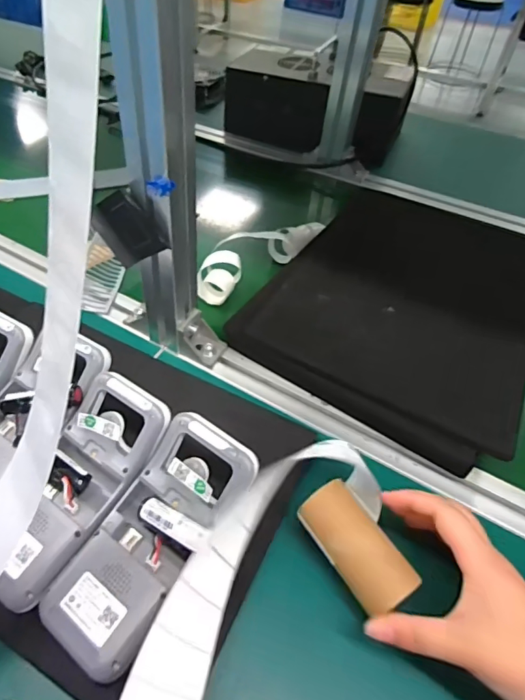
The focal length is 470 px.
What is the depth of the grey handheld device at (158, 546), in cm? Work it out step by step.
Endpoints: (221, 429), (71, 658)
Actual size ≈ 19.6 cm
Size in pixels = √((221 - 71)² + (658 - 429)²) = 274 px
Distance from the camera = focal length · actual size / size in pixels = 470 · 19.6 / 274 = 33.6 cm
